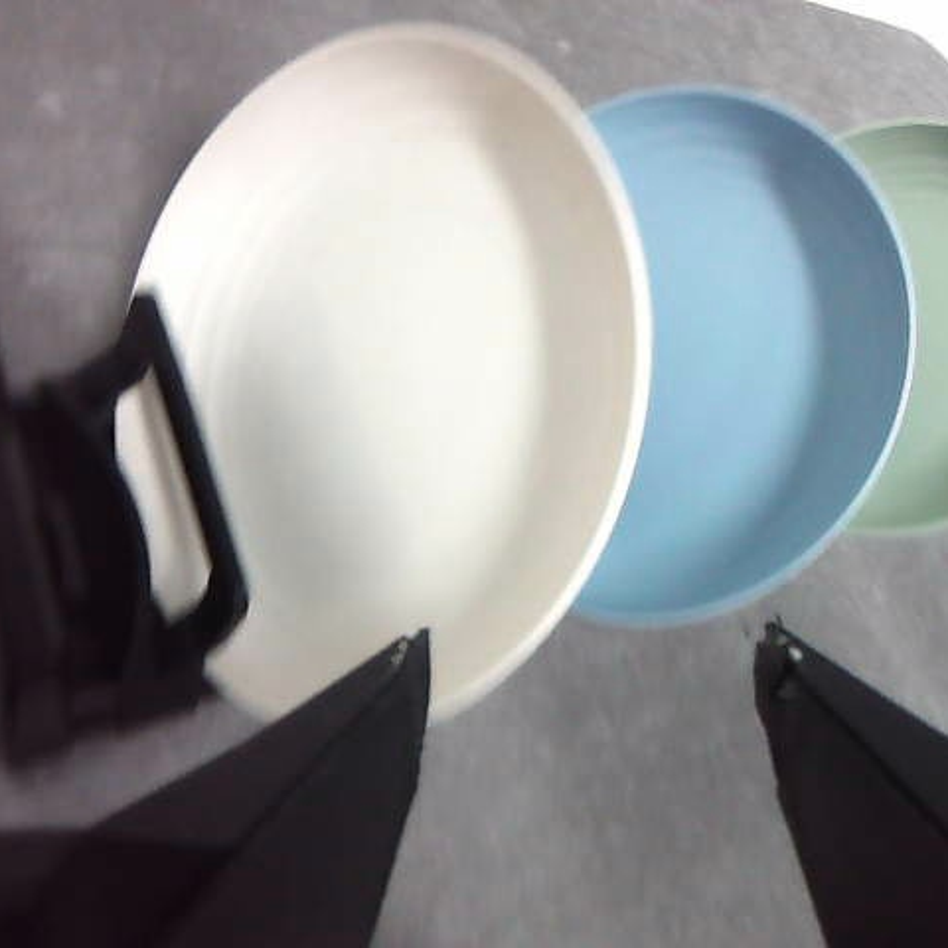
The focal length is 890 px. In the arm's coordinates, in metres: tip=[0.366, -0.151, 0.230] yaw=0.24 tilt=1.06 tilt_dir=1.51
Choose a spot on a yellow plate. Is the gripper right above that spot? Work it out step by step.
Yellow plate: at (392, 354)
Going straight down, the gripper lands at: (259, 940)
Gap right in the picture ≈ -0.013 m, ignoring height (the point only appears right of the landing spot because of the viewpoint)
Gap up in the picture ≈ 0.158 m
Picture right, in the arm's axes = (cos(yaw), sin(yaw)) = (cos(0.24), sin(0.24)) = (0.971, 0.238)
Picture up, in the arm's axes = (-sin(yaw), cos(yaw)) = (-0.238, 0.971)
Move = gap right * picture right + gap up * picture up = -0.013 * (0.971, 0.238) + 0.158 * (-0.238, 0.971) = (-0.050, 0.150) m
New position = tip + move = (0.366, -0.151) + (-0.050, 0.150) = (0.316, -0.001) m
Distance to move = sqrt((-0.050)^2 + 0.150^2) = 0.158 m
Lined up (within 0.02 m)? 0.158 >= 0.02, so no
